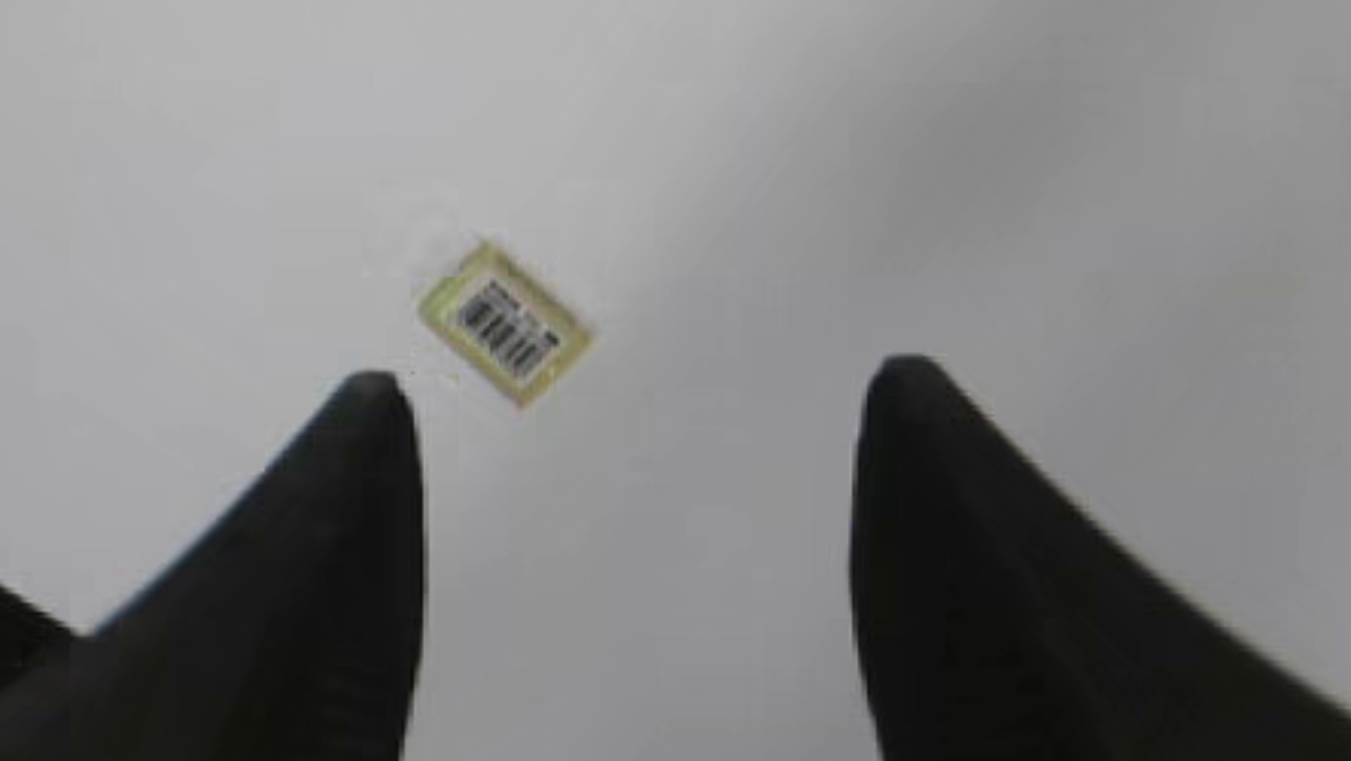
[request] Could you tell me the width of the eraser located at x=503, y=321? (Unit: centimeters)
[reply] 2.4 centimeters
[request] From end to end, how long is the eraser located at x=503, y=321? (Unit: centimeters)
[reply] 3.3 centimeters
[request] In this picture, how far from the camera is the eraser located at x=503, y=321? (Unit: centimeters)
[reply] 32.3 centimeters
